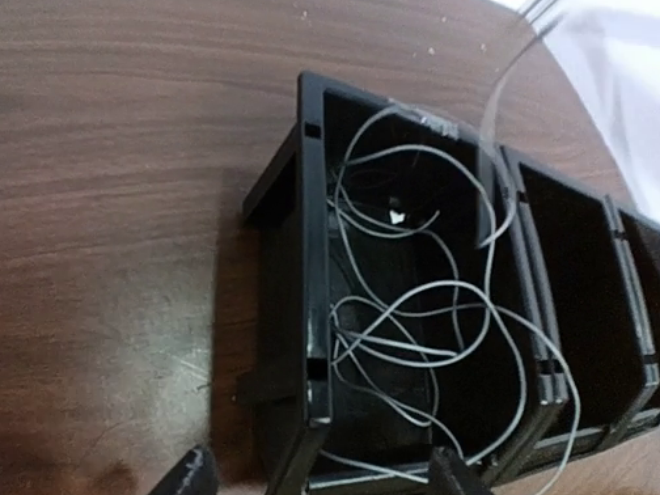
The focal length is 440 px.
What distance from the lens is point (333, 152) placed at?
0.21 metres

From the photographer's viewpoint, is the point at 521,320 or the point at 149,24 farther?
the point at 149,24

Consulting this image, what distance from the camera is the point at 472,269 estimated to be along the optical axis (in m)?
0.23

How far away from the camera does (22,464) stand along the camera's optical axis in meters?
0.13

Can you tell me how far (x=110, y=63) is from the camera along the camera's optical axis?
22.5cm

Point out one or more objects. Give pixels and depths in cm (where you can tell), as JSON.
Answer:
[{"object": "pale grey cable", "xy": [414, 313]}, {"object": "tray", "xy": [313, 256], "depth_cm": 14.4}]

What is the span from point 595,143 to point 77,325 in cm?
61.2

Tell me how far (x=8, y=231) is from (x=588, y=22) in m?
0.78

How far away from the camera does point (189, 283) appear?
0.20m

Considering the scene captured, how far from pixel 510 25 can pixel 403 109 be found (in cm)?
48.9

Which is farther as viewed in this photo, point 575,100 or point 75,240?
point 575,100

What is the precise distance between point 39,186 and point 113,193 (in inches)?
1.51

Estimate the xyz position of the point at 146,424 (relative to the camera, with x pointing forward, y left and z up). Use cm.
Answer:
(16.6, 7.8, -7.6)

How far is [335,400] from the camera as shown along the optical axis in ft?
0.69

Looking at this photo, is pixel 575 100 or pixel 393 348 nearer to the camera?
pixel 393 348

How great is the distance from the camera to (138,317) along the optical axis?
18.3 centimetres

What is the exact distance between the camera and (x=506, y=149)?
0.747 ft

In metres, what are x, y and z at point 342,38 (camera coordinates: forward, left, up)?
(0.334, -0.011, 0.171)
